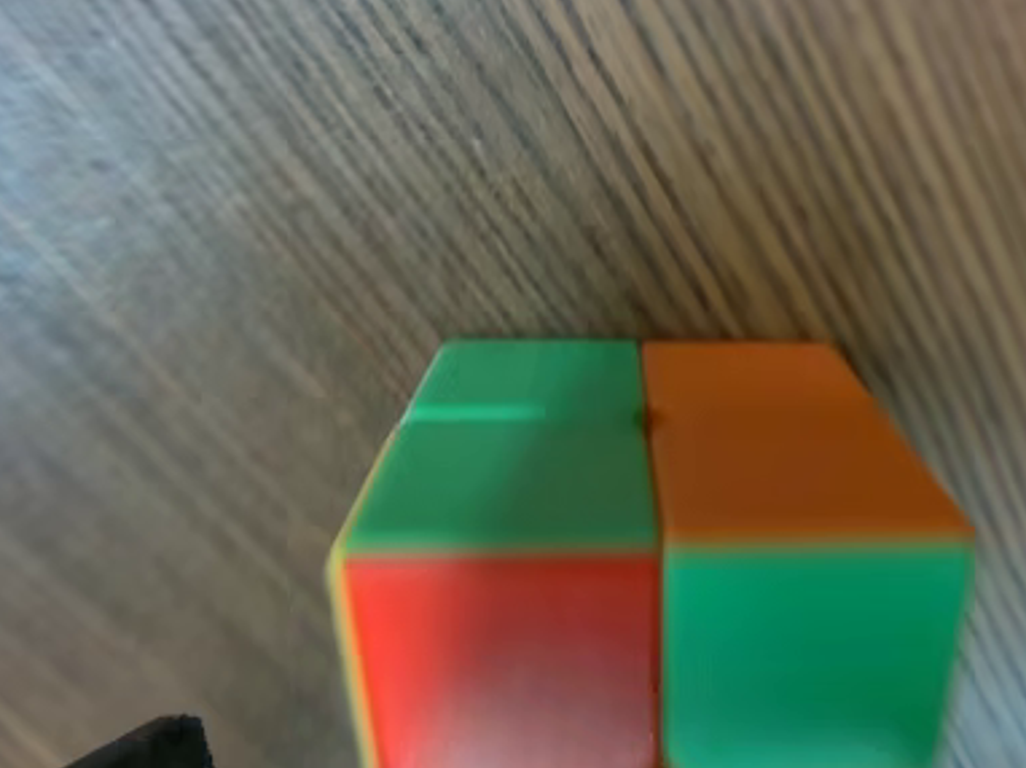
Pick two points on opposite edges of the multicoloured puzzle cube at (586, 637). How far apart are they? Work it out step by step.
Actual size ≈ 4.9 cm
Edges: (342, 637), (957, 637)
Size in pixels = 957 - 342 = 615 px
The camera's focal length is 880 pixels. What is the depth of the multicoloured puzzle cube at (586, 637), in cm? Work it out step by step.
Distance = focal length × actual size / size in pixels = 880 × 4.9 / 615 = 7.0 cm
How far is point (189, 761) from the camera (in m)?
0.092
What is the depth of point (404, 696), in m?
0.070
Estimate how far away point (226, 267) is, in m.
0.105
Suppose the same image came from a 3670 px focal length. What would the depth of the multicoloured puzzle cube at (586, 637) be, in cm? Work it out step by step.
Distance = focal length × actual size / size in pixels = 3670 × 4.9 / 615 = 29.2 cm
